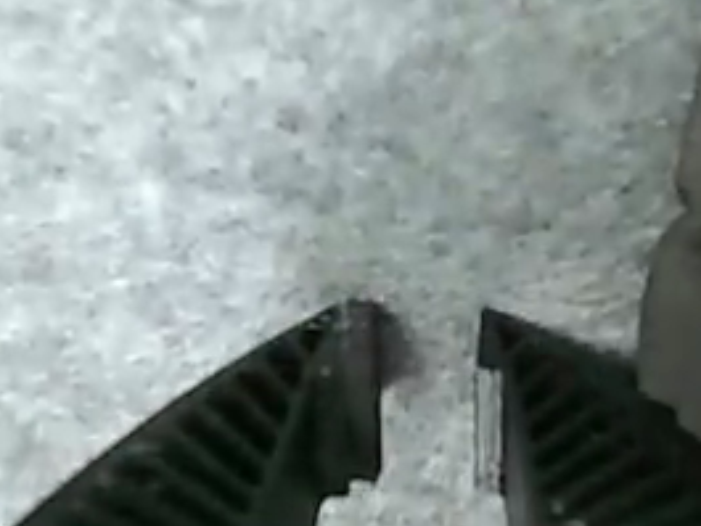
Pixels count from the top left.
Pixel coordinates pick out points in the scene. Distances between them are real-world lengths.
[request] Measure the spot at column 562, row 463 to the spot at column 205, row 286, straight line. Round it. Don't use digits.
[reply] four centimetres
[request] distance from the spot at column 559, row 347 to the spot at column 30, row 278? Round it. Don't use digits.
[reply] five centimetres
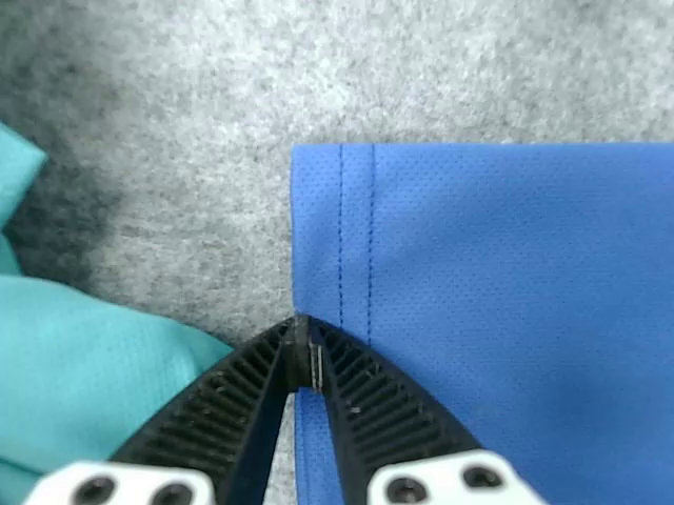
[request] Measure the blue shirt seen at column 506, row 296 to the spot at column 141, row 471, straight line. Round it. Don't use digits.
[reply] nine centimetres
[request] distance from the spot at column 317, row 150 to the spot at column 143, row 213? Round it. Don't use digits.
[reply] five centimetres
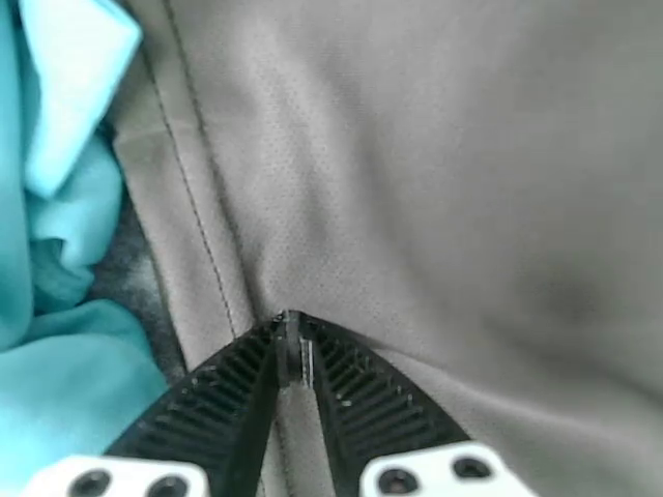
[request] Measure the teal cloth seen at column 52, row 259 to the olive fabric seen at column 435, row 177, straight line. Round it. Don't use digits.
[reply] nine centimetres
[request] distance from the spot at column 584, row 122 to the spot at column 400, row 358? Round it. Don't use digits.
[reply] seven centimetres
